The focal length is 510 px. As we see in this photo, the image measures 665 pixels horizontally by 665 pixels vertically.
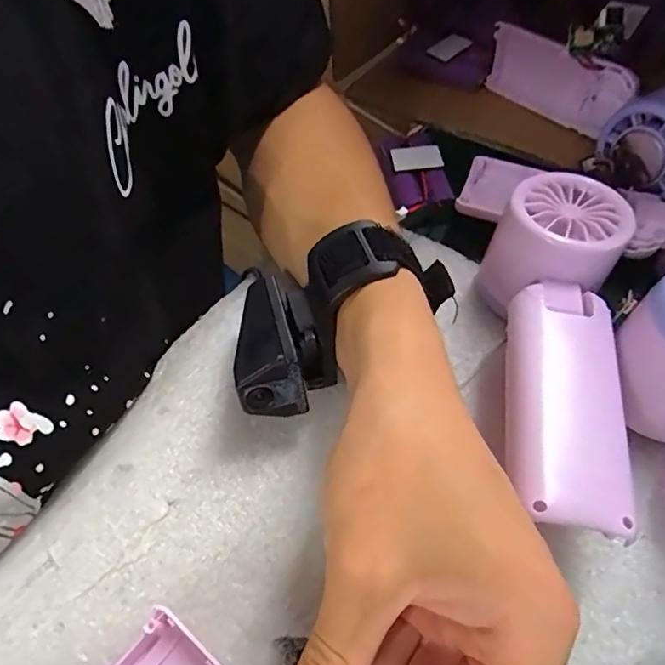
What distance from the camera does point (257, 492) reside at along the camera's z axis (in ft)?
0.721

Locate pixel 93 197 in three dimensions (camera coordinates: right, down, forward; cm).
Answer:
(-9.3, -5.2, 20.1)

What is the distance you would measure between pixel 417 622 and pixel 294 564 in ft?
0.198

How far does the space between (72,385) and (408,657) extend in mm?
170

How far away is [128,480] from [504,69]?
354 millimetres

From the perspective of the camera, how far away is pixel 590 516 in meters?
0.168

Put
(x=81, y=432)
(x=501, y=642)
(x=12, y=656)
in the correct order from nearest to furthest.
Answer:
(x=501, y=642) → (x=12, y=656) → (x=81, y=432)

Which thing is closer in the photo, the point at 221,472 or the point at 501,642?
the point at 501,642

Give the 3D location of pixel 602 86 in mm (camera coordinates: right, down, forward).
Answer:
(159, -145, 322)

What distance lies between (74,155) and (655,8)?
0.362 m

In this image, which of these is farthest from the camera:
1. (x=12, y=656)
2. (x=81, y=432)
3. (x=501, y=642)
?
(x=81, y=432)

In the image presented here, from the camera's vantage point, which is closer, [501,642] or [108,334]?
[501,642]

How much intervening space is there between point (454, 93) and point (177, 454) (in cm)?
31.6

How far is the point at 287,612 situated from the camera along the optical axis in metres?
0.197

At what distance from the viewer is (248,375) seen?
206 millimetres

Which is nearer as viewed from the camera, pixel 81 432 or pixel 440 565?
pixel 440 565

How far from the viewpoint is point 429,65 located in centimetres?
38.6

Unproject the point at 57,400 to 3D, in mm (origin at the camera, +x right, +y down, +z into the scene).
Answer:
(-115, 29, 209)

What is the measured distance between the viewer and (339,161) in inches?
10.92

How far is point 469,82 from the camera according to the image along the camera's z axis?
38.0cm

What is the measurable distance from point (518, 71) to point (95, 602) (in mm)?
392

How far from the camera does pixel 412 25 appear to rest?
1.348 feet

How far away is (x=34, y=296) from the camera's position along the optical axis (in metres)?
0.187
